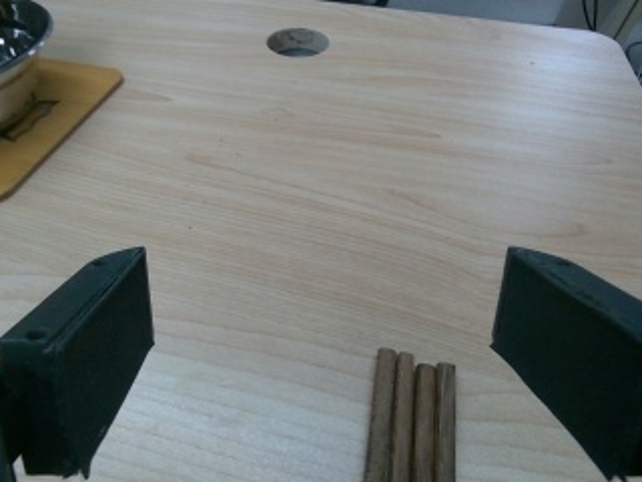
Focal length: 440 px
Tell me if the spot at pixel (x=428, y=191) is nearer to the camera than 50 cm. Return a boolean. True
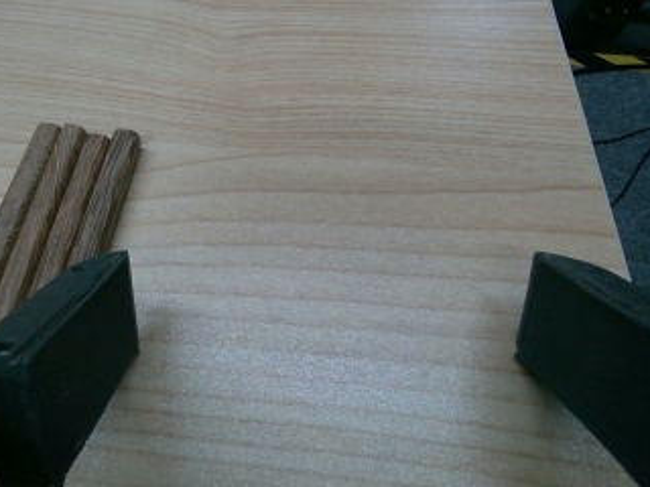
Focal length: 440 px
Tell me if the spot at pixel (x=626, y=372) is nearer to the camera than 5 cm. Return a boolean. False
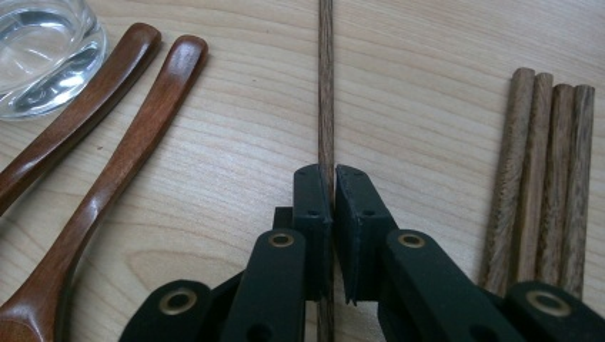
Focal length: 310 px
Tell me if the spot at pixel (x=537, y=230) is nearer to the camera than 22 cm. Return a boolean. True
